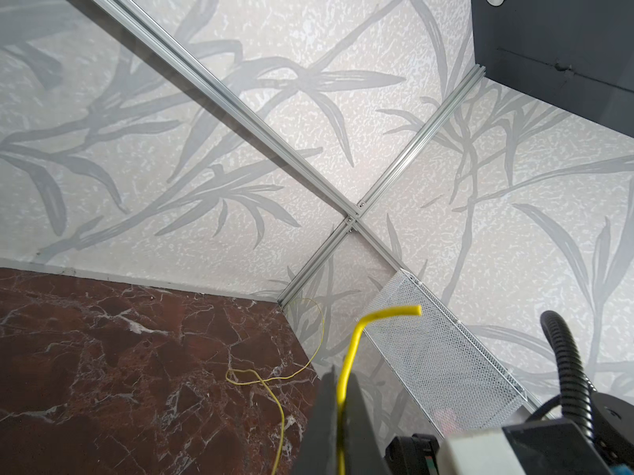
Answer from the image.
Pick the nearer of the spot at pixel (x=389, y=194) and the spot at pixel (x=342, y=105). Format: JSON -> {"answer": "spot at pixel (x=342, y=105)"}
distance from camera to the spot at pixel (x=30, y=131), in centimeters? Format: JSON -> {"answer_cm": 39.1}
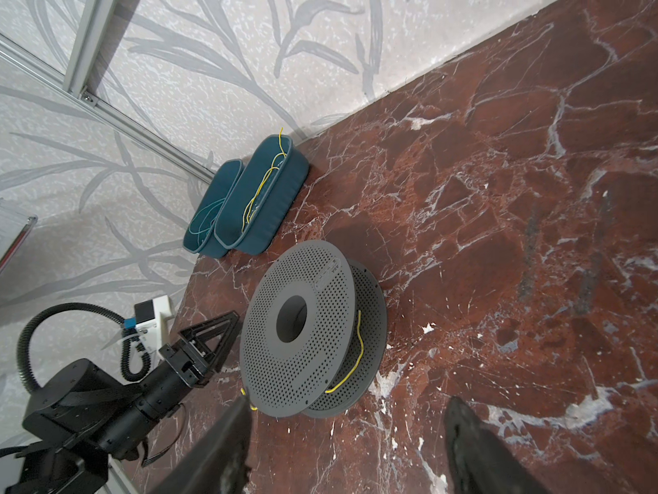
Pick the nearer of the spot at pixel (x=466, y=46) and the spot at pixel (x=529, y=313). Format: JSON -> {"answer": "spot at pixel (x=529, y=313)"}
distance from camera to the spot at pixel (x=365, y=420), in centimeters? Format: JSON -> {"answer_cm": 30.1}
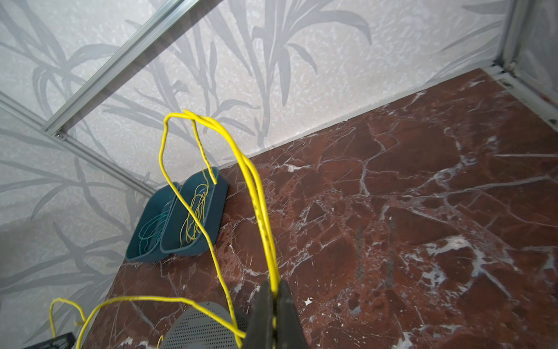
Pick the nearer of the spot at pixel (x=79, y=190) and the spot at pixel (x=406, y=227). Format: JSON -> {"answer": "spot at pixel (x=406, y=227)"}
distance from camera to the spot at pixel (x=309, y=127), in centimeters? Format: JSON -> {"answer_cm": 60.4}
